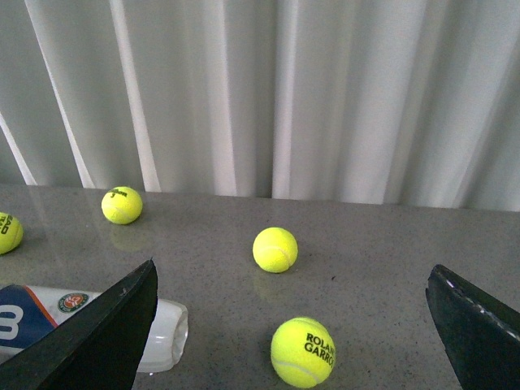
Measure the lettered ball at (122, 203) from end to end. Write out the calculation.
Physical span ≈ 6.6 cm
Edges: (122, 187), (122, 223)
Apparent span = 223 − 187 = 36 px
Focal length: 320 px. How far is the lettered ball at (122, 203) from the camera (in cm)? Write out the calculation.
Depth = focal length × physical span ÷ apparent span = 320 × 6.6 ÷ 36 = 58.7 cm
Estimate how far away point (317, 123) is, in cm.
61.1
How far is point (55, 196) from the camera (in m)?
0.697
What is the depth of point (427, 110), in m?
0.607
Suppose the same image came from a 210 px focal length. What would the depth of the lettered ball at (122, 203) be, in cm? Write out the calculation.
Depth = focal length × physical span ÷ apparent span = 210 × 6.6 ÷ 36 = 38.5 cm
